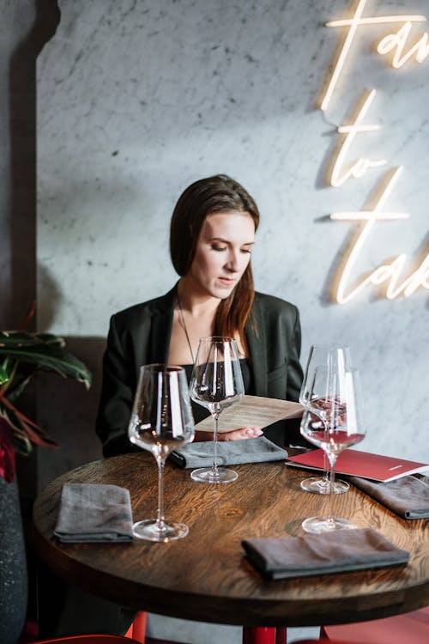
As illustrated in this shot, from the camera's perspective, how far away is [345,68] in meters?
2.49

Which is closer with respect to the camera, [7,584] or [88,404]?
[7,584]

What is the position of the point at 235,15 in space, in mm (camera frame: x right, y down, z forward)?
(76, -1111, 2543)

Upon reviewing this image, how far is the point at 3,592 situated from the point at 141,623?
0.84m

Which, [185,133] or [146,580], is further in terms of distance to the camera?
[185,133]

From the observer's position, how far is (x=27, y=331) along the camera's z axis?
9.59 feet

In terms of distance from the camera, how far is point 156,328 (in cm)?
246

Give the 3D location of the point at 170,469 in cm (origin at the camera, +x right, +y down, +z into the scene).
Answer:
(-10, 35, 164)

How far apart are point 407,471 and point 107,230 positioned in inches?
61.8

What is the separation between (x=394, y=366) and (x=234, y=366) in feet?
3.91

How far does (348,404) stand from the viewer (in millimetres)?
1256

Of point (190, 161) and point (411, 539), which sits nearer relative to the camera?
point (411, 539)

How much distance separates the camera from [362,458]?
1722 millimetres

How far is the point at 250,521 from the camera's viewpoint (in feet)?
4.40

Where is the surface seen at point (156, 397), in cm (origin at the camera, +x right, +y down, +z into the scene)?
(-10, 13, 118)

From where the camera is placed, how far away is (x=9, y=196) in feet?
9.38

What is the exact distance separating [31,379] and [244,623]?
1952 mm

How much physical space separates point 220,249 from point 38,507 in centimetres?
118

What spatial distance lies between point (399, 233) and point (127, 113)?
1.11 metres

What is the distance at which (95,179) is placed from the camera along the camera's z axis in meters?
2.69

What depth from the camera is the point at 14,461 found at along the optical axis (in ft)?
3.87
